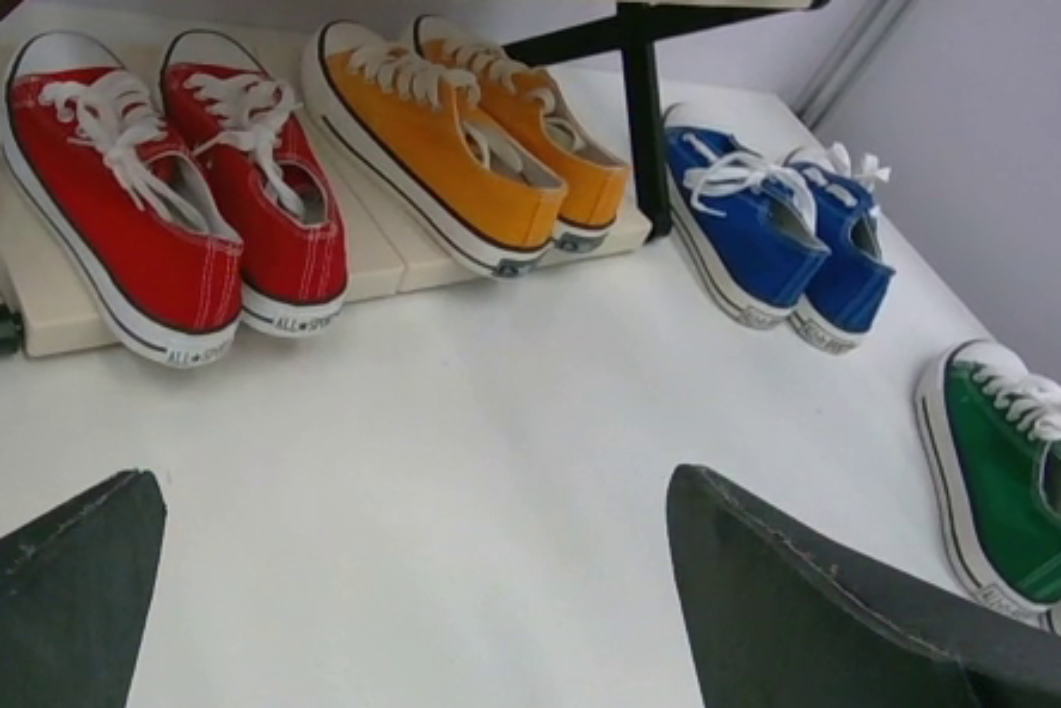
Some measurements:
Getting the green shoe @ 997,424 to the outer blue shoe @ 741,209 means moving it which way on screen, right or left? left
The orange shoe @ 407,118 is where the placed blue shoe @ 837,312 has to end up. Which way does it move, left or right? left
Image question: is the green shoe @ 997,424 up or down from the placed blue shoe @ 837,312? down
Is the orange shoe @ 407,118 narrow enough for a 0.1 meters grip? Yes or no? yes
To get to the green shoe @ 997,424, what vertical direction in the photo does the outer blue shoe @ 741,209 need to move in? down
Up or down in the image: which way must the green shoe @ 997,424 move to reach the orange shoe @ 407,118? up
